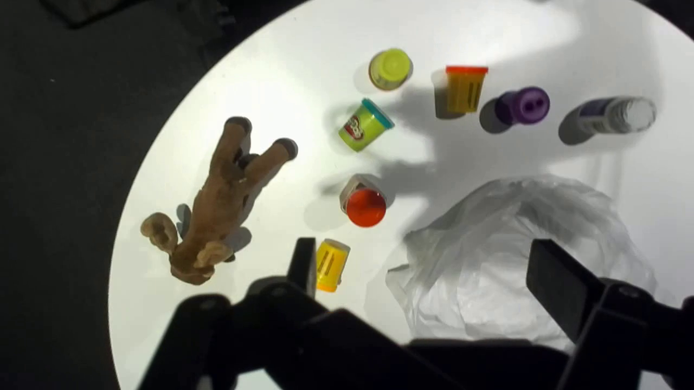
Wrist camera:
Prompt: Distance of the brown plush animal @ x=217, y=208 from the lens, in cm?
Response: 45.4 centimetres

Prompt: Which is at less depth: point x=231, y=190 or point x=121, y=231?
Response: point x=231, y=190

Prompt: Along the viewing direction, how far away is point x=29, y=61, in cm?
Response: 118.1 centimetres

